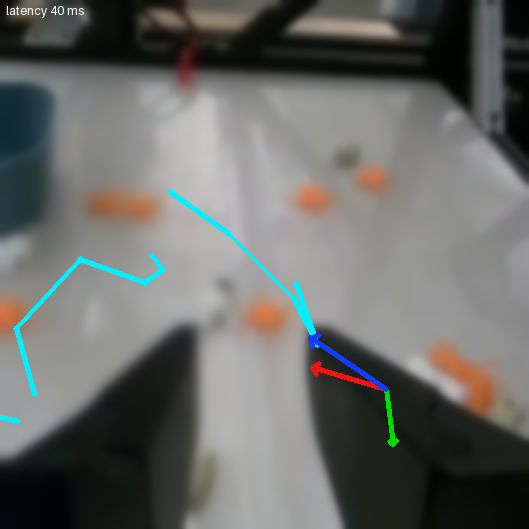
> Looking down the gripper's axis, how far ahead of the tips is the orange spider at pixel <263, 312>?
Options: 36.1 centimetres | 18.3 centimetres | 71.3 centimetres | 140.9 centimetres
18.3 centimetres
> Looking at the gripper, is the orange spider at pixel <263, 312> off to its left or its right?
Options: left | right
right
